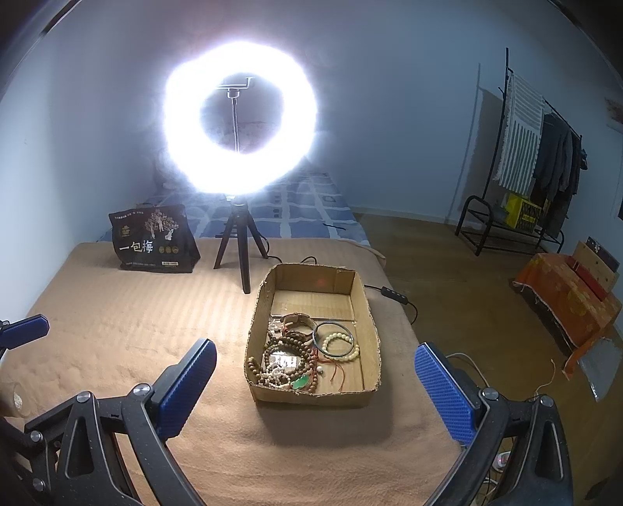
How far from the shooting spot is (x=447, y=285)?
3.773ft

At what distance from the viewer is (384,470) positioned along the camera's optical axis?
218mm

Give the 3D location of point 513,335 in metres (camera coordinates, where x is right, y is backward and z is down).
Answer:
(0.983, -0.838, 0.319)

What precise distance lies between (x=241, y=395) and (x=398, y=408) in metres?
0.23

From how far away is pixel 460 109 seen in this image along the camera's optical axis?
4.391ft

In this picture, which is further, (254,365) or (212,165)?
(212,165)

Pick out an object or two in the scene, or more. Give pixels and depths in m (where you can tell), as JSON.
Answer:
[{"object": "watch-like band", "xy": [298, 321]}, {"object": "orange-covered stand", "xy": [569, 308]}, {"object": "shallow cardboard box", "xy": [372, 323], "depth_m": 0.353}, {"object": "small tripod", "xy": [243, 243], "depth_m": 0.470}, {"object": "lit ring light", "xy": [240, 121]}, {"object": "clothes rack", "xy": [541, 156]}]

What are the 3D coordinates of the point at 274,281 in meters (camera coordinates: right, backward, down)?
(-0.079, -0.475, 0.023)

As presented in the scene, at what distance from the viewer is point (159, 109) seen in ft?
2.87

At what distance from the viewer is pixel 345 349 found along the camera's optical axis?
378mm

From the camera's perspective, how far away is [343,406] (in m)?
0.29

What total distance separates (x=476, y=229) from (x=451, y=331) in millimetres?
1602

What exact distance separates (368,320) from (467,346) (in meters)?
0.73

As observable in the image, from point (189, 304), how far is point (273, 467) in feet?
1.11

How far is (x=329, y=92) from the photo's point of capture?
1323 millimetres

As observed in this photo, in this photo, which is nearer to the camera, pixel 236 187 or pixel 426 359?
pixel 426 359

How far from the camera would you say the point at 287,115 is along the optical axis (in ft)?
1.08

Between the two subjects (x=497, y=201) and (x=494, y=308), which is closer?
(x=494, y=308)
